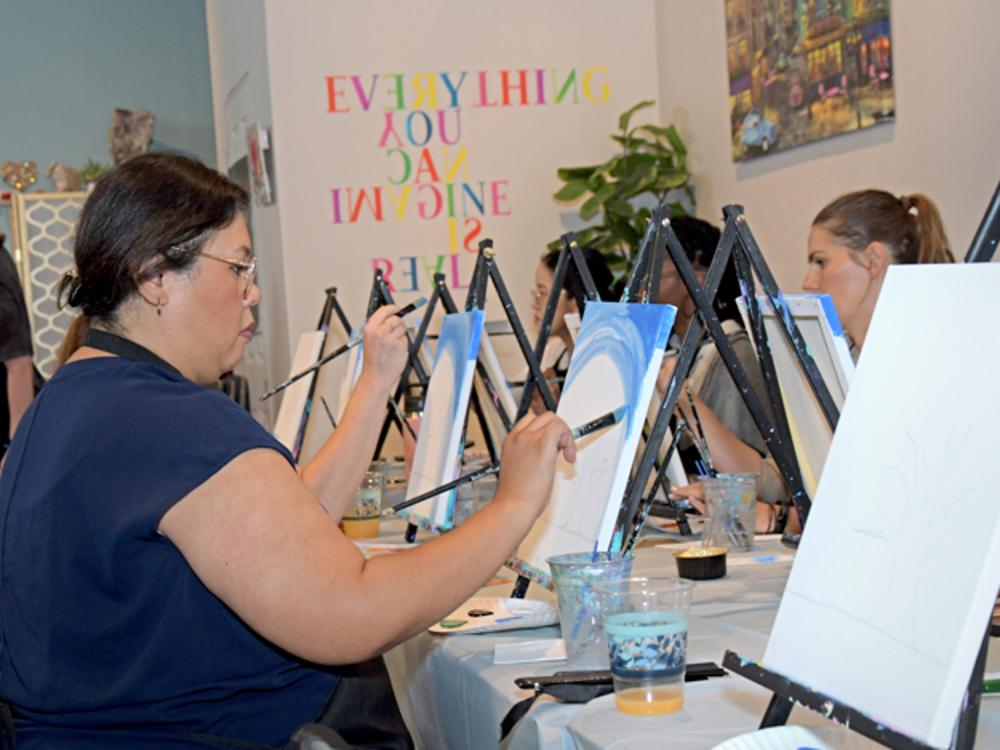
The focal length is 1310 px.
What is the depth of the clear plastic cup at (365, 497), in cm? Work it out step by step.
Opposite edges: (373, 461), (358, 539)
Real size ≈ 17.2 cm
Size in pixels = √((373 - 358)² + (539 - 461)²) = 79 px
Depth = focal length × real size / size in pixels = 1310 × 17.2 / 79 = 285.2 cm
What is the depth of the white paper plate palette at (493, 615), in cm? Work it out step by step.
Opposite edges: (430, 626), (558, 623)
Real size ≈ 17.6 cm
Size in pixels = √((558 - 430)² + (626 - 623)²) = 128 px
Depth = focal length × real size / size in pixels = 1310 × 17.6 / 128 = 180.1 cm
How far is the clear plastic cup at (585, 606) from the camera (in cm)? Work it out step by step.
Opposite edges: (589, 552), (589, 669)
Real size ≈ 13.4 cm
Size in pixels = 669 - 552 = 117 px
Depth = focal length × real size / size in pixels = 1310 × 13.4 / 117 = 150.0 cm
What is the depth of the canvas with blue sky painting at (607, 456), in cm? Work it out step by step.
Opposite edges: (630, 303), (547, 584)
Real size ≈ 38.5 cm
Size in pixels = √((630 - 547)² + (584 - 303)²) = 293 px
Depth = focal length × real size / size in pixels = 1310 × 38.5 / 293 = 172.1 cm
